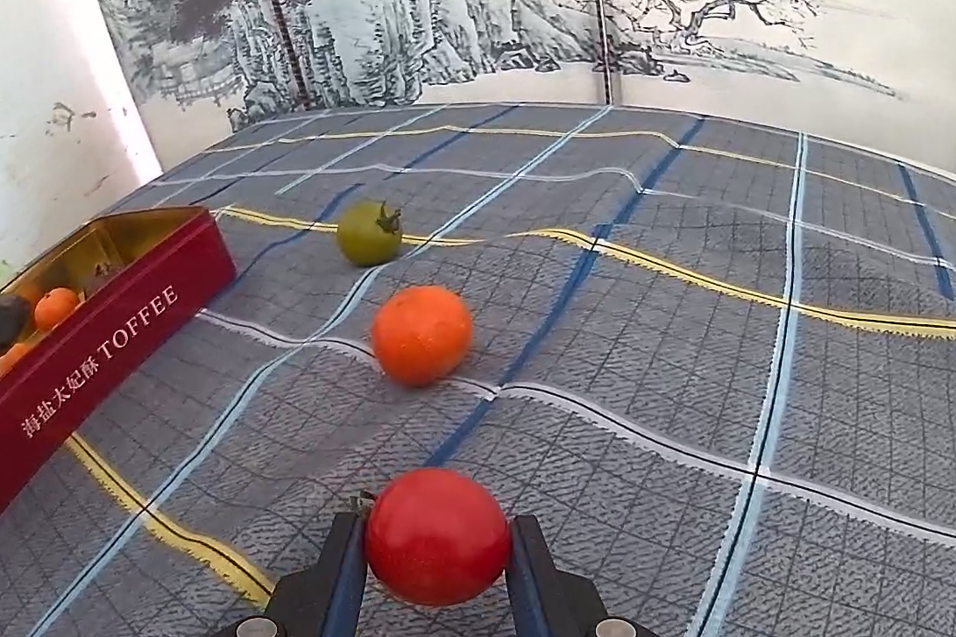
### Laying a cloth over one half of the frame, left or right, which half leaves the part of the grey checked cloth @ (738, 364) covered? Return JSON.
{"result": "right"}

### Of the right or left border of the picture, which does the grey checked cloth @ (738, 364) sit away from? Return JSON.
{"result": "left"}

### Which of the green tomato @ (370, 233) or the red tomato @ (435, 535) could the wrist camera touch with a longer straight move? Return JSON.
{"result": "the green tomato"}

